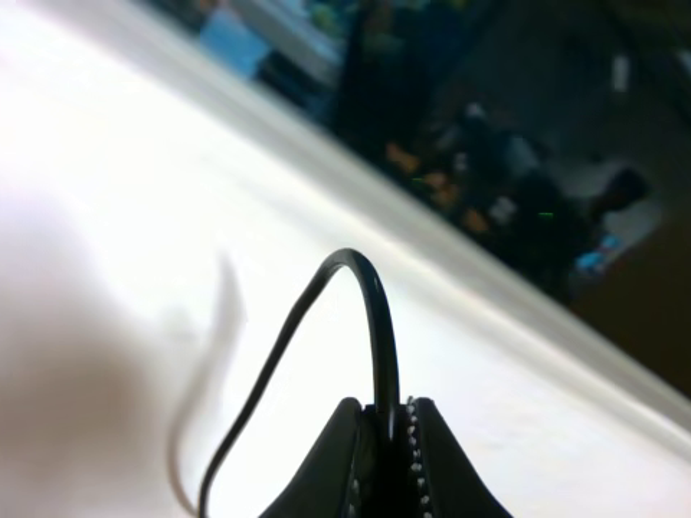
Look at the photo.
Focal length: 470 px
**Compute the depth of pixel 19,85 in camera coordinates. I need it in cm. Format: JSON**
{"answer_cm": 16.8}

**Give me the difference in range between pixel 563,456 and pixel 36,432, the first being farther. I need it in cm. Format: JSON**
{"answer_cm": 5.8}

**Looking at this photo, what's the depth of pixel 249,182? I need it in cm. Format: JSON**
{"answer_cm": 19.3}

**Camera-to-pixel 353,426 range? I need it in cm. Format: JSON**
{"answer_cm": 7.9}

**I'm trying to tell which is farther from the camera, pixel 648,442 or pixel 29,317. Format: JSON**
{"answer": "pixel 648,442"}

